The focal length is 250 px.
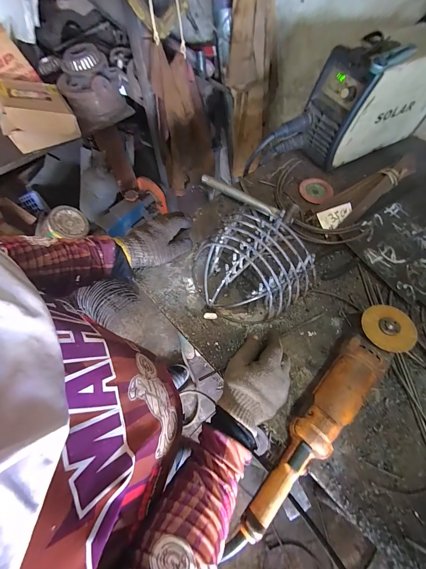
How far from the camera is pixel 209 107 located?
1199 millimetres

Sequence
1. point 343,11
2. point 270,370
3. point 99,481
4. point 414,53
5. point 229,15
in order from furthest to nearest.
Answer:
point 229,15 → point 343,11 → point 414,53 → point 270,370 → point 99,481

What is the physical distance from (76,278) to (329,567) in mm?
1355

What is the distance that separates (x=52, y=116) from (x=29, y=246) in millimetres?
732

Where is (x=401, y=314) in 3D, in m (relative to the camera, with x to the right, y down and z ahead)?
(0.302, 0.047, 0.394)

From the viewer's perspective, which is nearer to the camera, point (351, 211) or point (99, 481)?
point (99, 481)

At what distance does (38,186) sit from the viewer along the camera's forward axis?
5.215 feet

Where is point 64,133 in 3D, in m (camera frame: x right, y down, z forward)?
(-0.499, -0.510, 0.849)

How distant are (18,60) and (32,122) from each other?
0.377 m

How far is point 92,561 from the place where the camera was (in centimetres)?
17.7

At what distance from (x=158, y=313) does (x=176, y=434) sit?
3.601 ft

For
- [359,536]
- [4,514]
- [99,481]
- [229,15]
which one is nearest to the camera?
[4,514]

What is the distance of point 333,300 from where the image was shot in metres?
0.507

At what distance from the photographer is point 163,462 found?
322mm

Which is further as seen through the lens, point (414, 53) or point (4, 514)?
point (414, 53)

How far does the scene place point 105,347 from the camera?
0.292 meters

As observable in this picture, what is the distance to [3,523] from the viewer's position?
0.441 feet

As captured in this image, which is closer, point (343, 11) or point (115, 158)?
point (343, 11)

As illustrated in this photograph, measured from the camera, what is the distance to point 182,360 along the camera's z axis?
4.223 feet

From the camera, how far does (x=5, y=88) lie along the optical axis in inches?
33.01

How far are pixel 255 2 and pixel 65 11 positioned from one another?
1.051m

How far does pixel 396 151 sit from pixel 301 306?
1.880ft

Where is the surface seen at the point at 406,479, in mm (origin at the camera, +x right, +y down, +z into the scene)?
(289, 291, 370)
